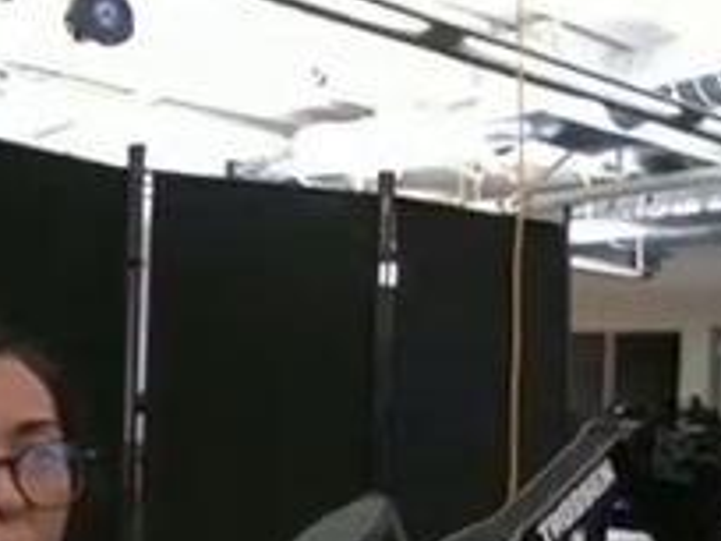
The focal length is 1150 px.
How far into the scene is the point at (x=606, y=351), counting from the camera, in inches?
209.0 inches
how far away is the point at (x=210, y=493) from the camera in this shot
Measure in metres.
2.269 metres
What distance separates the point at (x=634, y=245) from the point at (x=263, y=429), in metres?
3.402 metres
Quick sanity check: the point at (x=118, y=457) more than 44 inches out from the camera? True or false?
True
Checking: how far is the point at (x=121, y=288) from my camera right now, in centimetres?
228.1 centimetres
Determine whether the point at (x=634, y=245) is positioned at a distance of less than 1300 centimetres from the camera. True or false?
True
